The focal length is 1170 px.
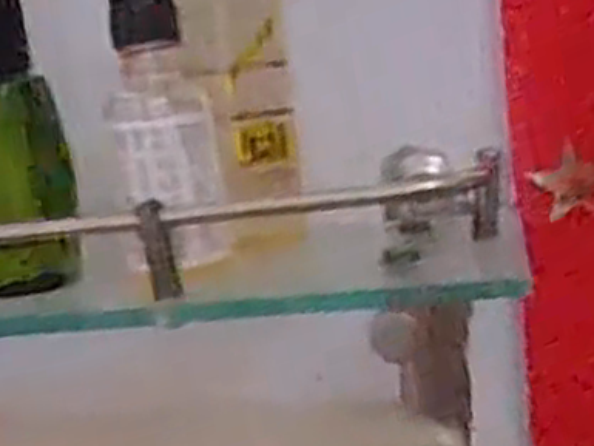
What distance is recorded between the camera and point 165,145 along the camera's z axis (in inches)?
13.73

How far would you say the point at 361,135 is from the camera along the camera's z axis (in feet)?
1.824

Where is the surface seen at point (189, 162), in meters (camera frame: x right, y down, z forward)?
(-0.032, -0.018, 0.352)

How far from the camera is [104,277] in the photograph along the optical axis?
15.07 inches

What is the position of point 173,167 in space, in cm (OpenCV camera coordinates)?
(-3.6, -1.6, 34.9)

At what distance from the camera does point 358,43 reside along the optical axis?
54.7cm

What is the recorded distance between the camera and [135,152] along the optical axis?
349 millimetres

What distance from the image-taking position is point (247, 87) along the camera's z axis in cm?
40.2

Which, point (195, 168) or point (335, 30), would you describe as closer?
point (195, 168)

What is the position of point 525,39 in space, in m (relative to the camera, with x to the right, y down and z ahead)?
(0.082, -0.066, 0.422)

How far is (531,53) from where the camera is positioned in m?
0.423

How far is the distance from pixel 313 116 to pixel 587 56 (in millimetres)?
173

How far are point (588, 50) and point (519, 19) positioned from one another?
27 millimetres

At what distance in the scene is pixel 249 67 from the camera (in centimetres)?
40.2

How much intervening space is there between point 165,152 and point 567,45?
15.8 centimetres

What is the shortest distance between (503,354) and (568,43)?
11.8 centimetres

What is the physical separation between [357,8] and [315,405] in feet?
0.637

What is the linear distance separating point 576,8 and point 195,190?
0.521ft

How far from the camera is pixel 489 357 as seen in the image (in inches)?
17.55
